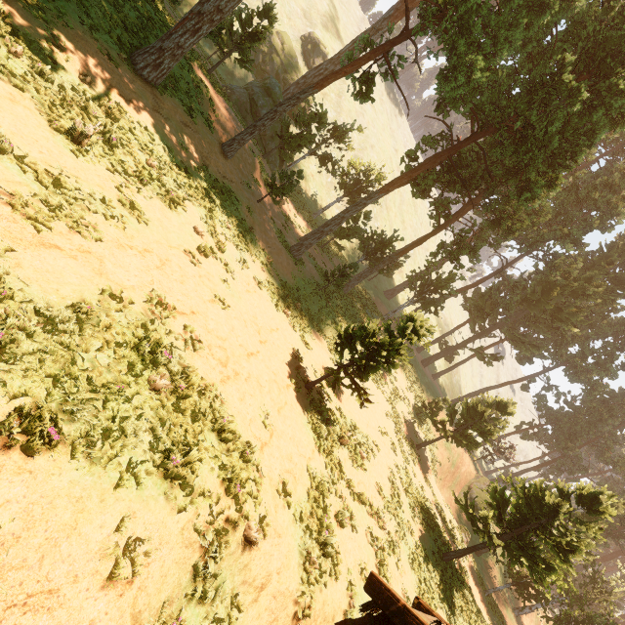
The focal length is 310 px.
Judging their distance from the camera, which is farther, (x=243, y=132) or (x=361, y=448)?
(x=243, y=132)

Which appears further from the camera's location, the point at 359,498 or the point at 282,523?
the point at 359,498

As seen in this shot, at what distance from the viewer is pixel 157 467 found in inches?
205

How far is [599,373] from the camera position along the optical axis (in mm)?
40219

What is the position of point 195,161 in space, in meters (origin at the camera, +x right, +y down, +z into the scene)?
(-5.63, -7.28, 15.07)

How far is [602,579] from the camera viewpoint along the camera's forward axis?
3158cm

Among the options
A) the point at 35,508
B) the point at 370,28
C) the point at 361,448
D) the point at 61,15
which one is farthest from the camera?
the point at 370,28

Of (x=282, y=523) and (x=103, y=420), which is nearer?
(x=103, y=420)

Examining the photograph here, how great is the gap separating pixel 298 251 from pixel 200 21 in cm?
1334

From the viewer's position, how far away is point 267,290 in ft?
54.9

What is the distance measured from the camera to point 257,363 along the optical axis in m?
10.5

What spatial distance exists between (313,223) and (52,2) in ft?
90.1

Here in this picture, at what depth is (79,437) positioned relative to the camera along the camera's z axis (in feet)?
14.7

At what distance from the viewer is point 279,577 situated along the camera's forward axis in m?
7.11

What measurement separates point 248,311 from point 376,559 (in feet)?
34.9

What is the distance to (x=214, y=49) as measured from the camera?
3178 centimetres

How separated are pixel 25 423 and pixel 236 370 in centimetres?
535

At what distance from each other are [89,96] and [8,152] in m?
5.44

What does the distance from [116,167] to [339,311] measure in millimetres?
19442

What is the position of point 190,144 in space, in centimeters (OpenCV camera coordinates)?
(-591, -819, 1520)

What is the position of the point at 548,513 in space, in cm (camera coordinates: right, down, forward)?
(1186, 1009, 1572)

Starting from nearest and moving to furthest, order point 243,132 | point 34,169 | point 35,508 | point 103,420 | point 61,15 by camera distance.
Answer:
point 35,508 < point 103,420 < point 34,169 < point 61,15 < point 243,132

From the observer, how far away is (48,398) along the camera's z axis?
439 cm
